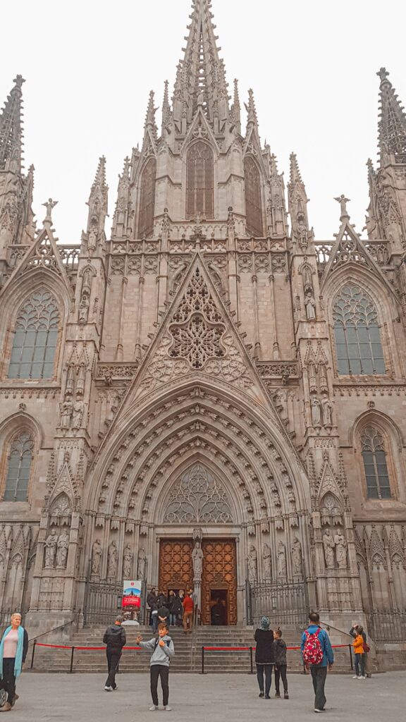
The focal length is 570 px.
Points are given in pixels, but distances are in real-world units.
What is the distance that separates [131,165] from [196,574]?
2368 centimetres

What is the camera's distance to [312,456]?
65.4ft

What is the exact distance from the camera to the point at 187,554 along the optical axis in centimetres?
2189

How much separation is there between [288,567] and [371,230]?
66.4 ft

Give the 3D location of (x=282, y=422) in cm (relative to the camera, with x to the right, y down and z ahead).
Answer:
(300, 234, 2155)

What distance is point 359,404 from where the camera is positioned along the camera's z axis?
22.9m

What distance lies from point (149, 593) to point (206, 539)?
2934 millimetres

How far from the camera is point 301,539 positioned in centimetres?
1995

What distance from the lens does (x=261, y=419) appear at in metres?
21.7

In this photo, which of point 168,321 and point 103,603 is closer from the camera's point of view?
point 103,603

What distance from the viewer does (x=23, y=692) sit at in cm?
1041

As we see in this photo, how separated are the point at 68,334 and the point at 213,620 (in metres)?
12.3

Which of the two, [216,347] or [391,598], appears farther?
[216,347]

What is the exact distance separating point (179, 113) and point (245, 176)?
7.14 m

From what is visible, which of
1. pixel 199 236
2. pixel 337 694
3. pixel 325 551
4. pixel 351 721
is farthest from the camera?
pixel 199 236

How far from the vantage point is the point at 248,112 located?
35875 mm

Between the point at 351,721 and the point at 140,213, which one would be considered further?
the point at 140,213

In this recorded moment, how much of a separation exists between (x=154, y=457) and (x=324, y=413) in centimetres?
685

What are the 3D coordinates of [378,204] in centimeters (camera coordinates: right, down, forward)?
(895, -798, 2908)

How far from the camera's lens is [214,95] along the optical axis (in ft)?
118

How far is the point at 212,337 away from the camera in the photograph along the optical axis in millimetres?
24062

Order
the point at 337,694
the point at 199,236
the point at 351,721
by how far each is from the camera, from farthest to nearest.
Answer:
the point at 199,236 → the point at 337,694 → the point at 351,721

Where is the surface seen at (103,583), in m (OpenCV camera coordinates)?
(-3.43, 7.69, 19.69)
